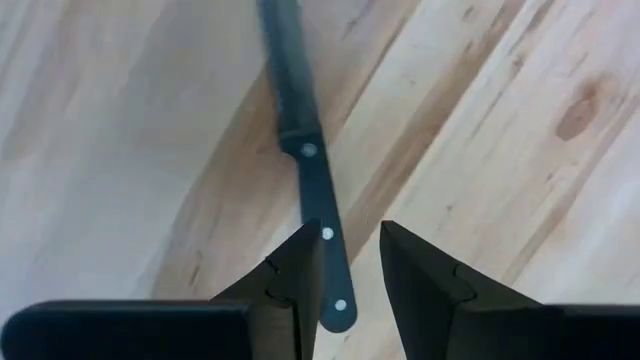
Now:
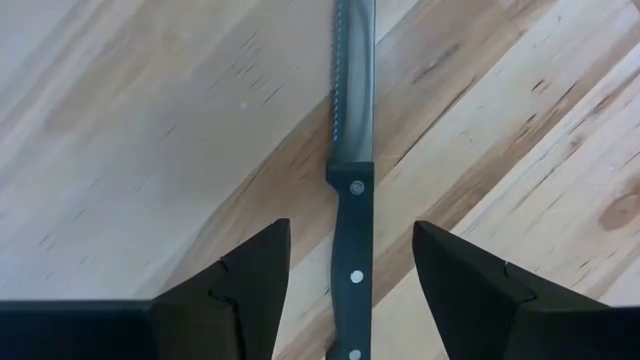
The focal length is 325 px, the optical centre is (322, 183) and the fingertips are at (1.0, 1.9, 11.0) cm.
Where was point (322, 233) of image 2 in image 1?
[289, 198]
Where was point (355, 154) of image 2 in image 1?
[303, 119]
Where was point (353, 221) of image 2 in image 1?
[314, 183]
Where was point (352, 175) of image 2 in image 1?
[303, 139]
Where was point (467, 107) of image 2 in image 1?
[402, 49]
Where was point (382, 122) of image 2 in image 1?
[323, 82]
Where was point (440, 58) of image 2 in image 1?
[365, 7]
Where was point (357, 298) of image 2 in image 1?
[332, 254]
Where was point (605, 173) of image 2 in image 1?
[553, 85]
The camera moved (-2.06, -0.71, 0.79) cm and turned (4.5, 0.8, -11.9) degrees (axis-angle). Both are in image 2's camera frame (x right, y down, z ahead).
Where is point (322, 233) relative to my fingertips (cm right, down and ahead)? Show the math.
Same point in image 1: (289, 198)
Lens distortion: small
Corrected for the turn = (289, 198) rotated by (-4.5, -0.8, 11.9) degrees = (279, 216)
Disparity in x = 279 − 322 = -43 px
Pixels from centre = 279 − 322 = -43 px
Depth = (focal length × move right − pixels from centre × move ahead) / disparity = (325 × (-2.06) − (-43) × 0.79) / (-43) = (-669.5 − (-33.97)) / (-43) = -635.53 / (-43) = 14.8 cm
Right of the camera = (x − centre x) × depth / focal length = (322 − 322) × 14.8 / 325 = 0.0 cm
Down from the camera = (y − centre y) × depth / focal length = (233 − 183) × 14.8 / 325 = 2.3 cm
Offset = (right, down, depth) − fingertips = (0.0, 2.3, 14.8) − (1.0, 1.9, 11.0) = (-1.0, 0.4, 3.8) cm
Would closing now pinch that exact spot? no
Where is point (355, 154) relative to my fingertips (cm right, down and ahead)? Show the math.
Same point in image 1: (303, 119)
Lens distortion: small
Corrected for the turn = (303, 119) rotated by (-4.5, -0.8, 11.9) degrees = (310, 142)
Disparity in x = 310 − 355 = -45 px
Pixels from centre = 310 − 322 = -12 px
Depth = (focal length × move right − pixels from centre × move ahead) / disparity = (325 × (-2.06) − (-12) × 0.79) / (-45) = (-669.5 − (-9.48)) / (-45) = -660.02 / (-45) = 14.7 cm
Right of the camera = (x − centre x) × depth / focal length = (355 − 322) × 14.7 / 325 = 1.5 cm
Down from the camera = (y − centre y) × depth / focal length = (154 − 183) × 14.7 / 325 = -1.3 cm
Offset = (right, down, depth) − fingertips = (1.5, -1.3, 14.7) − (1.0, 1.9, 11.0) = (0.5, -3.2, 3.7) cm
Would closing now pinch that exact spot? no
